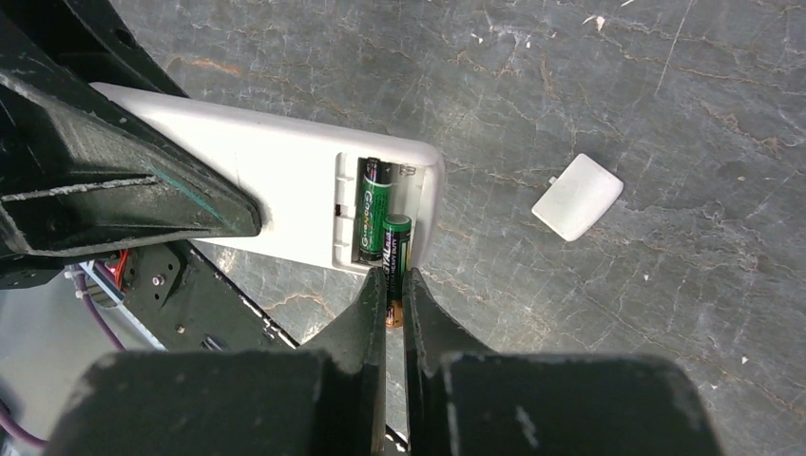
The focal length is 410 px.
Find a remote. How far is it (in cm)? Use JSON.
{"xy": [285, 180], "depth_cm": 13.7}
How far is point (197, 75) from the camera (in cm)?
36.3
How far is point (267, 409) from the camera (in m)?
0.031
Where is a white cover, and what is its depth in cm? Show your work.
Pixel: (577, 197)
Endpoints: (552, 230), (603, 168)
Apparent size = √((603 - 552)² + (230 - 168)²) = 80 px
Physical size ≈ 4.9 cm
Distance from the camera = focal length · physical size / apparent size = 410 · 4.9 / 80 = 25.1 cm
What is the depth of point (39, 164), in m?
0.139
